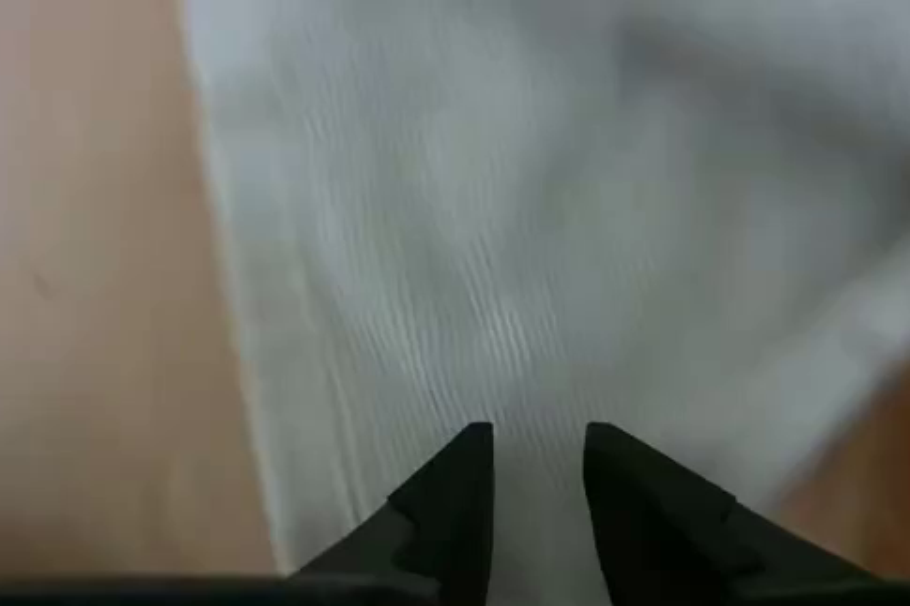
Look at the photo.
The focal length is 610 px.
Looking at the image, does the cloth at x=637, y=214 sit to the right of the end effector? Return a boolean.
true

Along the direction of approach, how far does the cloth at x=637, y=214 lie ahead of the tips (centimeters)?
2.5

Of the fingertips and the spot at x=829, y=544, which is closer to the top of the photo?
the fingertips

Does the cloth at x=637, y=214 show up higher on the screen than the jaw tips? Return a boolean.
true

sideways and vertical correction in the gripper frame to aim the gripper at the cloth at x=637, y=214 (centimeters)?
2.0 to the right, 3.8 up

